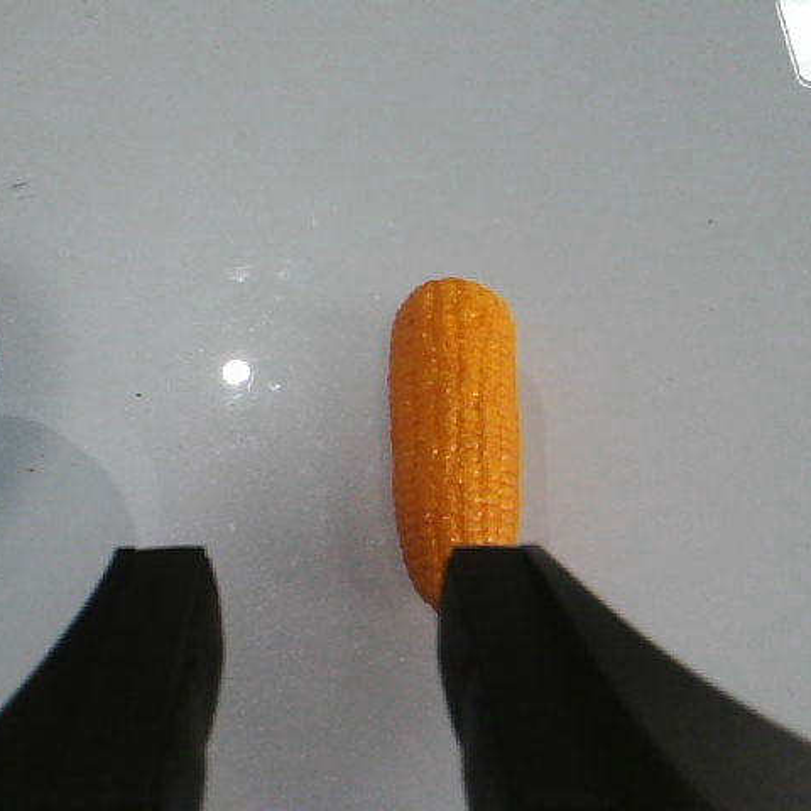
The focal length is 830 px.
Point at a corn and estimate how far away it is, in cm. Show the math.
Position in the image: (455, 421)
Edge pixels: (392, 445), (518, 439)
Size in the image = sqrt((518 - 392)^2 + (445 - 439)^2) = 126 px
Actual size ≈ 4.7 cm
Depth = focal length * actual size / size in the image = 830 * 4.7 / 126 = 31.0 cm
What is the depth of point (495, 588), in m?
0.097
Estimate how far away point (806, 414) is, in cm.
32.9
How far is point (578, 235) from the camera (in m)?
0.385
